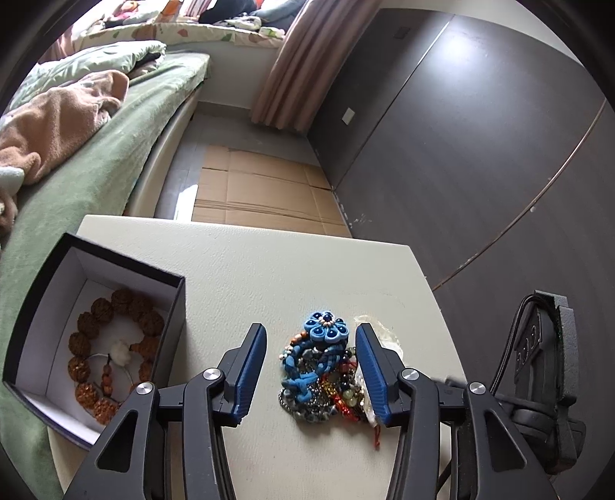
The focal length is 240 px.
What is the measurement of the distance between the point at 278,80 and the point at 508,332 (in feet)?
5.069

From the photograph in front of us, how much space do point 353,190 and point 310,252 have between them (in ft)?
2.896

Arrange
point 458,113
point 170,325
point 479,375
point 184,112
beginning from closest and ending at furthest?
point 170,325, point 479,375, point 458,113, point 184,112

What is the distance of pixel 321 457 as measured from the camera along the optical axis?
137mm

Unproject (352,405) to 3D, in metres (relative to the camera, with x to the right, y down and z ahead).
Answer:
(0.033, 0.107, 0.160)

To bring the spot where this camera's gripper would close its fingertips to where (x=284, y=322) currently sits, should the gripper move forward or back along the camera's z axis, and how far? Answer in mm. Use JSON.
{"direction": "forward", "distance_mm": 65}

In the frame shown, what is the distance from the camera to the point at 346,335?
0.188m

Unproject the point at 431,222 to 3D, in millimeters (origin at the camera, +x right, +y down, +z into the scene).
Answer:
(386, -142, 669)

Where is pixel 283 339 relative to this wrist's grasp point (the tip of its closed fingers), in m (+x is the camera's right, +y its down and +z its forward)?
(-0.021, 0.024, 0.056)

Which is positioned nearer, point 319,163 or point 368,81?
point 368,81

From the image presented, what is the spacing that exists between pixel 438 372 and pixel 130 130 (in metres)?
0.579

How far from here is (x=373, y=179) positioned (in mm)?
921

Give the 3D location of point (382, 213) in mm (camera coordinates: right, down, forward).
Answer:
(283, -210, 872)

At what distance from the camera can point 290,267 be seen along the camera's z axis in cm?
23.3

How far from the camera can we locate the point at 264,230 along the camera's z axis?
246mm

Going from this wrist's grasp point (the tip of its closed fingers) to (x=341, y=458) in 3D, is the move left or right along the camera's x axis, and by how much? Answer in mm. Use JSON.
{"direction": "right", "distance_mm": 25}

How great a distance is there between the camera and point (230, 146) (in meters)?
1.090

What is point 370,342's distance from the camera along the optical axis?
98 millimetres

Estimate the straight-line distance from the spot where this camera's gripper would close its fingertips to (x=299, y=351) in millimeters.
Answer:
53

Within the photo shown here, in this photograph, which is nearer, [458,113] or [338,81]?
[458,113]

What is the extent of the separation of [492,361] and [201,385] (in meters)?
0.669

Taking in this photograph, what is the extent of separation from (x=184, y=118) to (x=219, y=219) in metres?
0.487

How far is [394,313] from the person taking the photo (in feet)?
0.829

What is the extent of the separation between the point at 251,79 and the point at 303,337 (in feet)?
5.184

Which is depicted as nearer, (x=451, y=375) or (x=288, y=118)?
(x=451, y=375)

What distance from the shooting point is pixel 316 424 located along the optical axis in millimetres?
154

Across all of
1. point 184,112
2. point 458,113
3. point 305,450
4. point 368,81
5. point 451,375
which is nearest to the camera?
point 305,450
